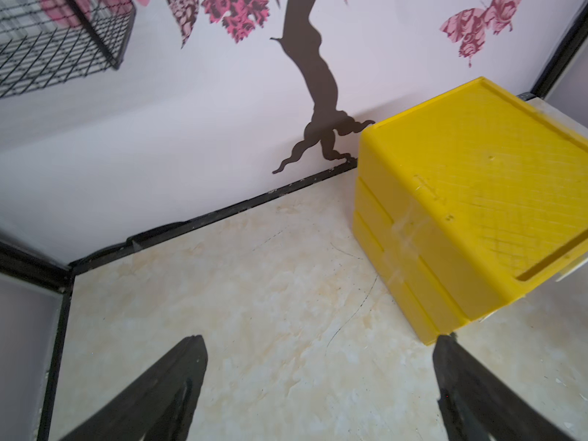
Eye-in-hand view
the spot at pixel column 386, row 59 depth from viewpoint: 43 centimeters.
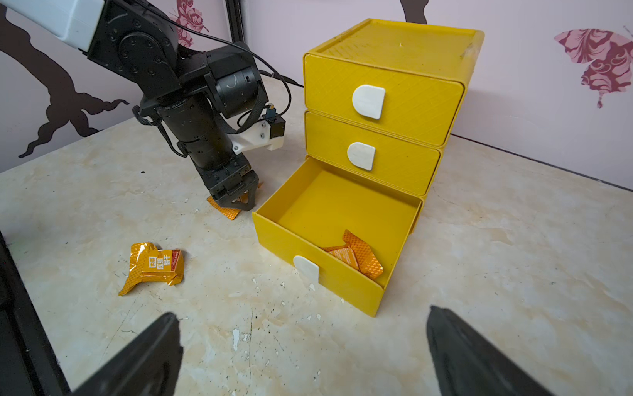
the spot at pixel column 88, row 294 depth from viewpoint: 34 centimeters.
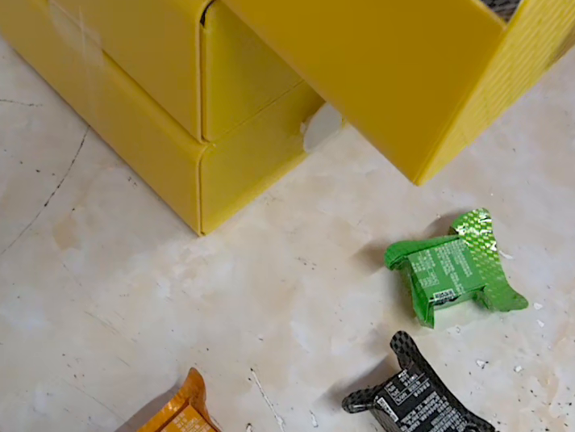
the spot at pixel column 67, row 206 depth from viewpoint: 33 centimeters.
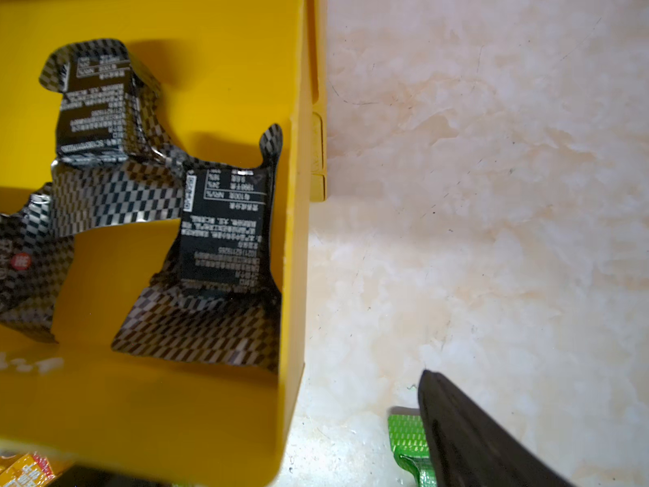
the spot at pixel column 337, row 104 depth from viewpoint: 29 centimeters.
